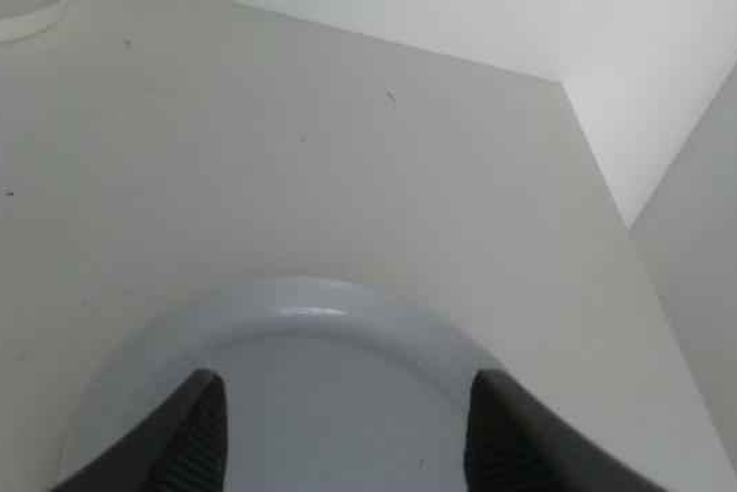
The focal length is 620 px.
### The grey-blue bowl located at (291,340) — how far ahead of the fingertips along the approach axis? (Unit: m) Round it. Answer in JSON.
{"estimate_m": 0.15}

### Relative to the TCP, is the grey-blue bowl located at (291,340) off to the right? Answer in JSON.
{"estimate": false}

